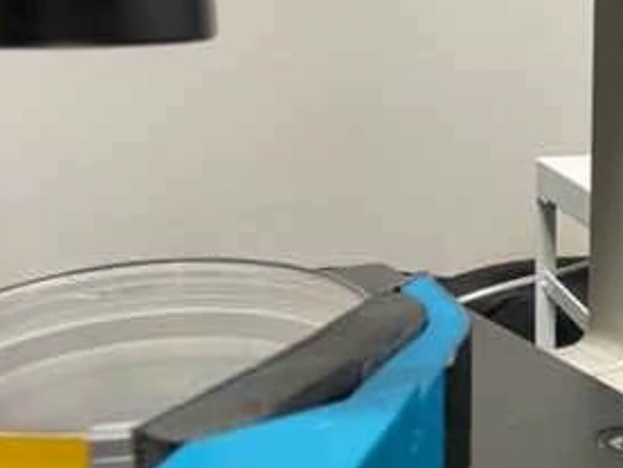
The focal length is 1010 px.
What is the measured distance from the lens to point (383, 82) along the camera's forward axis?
1.11 m

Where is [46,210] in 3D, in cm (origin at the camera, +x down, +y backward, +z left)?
(-2.6, -112.4, 28.1)

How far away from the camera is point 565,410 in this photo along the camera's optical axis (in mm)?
209

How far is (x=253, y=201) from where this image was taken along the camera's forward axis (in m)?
1.14

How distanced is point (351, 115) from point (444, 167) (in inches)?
4.79

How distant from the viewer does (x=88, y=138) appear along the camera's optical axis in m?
1.11

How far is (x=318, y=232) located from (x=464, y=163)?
0.18m

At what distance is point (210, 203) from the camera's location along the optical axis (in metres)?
1.13

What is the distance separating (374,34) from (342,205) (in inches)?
7.63

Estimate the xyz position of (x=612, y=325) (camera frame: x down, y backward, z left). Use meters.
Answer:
(0.024, -0.264, -0.080)

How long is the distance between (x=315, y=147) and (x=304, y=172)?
0.03 meters

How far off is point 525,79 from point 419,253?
23.2 centimetres

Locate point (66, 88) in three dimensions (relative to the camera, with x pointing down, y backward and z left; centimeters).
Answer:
(-15.2, -109.1, 25.3)

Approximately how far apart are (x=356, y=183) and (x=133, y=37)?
3.226 ft

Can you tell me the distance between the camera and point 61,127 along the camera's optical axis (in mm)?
1102

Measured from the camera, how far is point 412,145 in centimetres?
112.9

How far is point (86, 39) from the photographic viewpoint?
0.15 m

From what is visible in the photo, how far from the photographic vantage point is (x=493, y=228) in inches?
45.79
